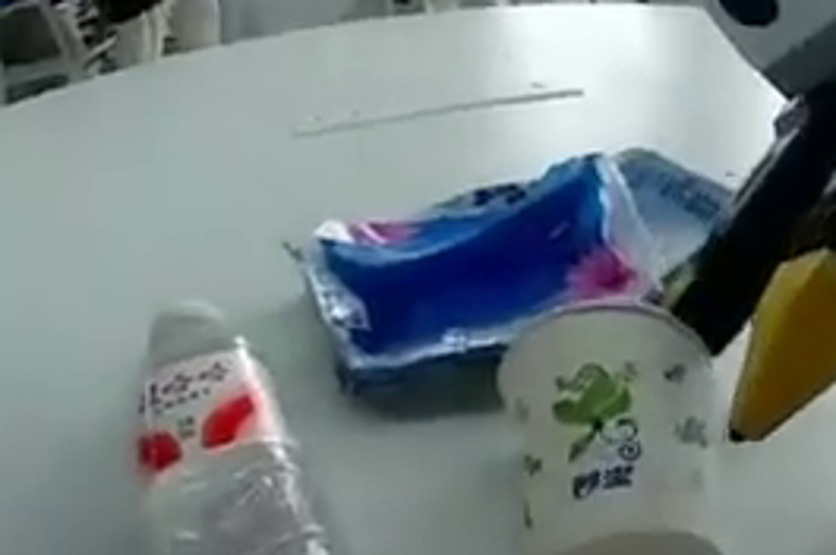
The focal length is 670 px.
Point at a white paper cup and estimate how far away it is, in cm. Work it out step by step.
Position in the image: (607, 379)
Edge pixels: (522, 472), (712, 443)
Span in the image = √((712 - 522)² + (472 - 443)²) = 192 px
Actual span ≈ 5.6 cm
Distance from the camera = focal length × actual span / span in the image = 670 × 5.6 / 192 = 19.5 cm
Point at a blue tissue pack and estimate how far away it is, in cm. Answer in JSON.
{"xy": [430, 291], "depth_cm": 27.7}
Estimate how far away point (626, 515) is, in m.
0.164
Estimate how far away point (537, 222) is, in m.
0.277
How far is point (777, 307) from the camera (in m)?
0.142
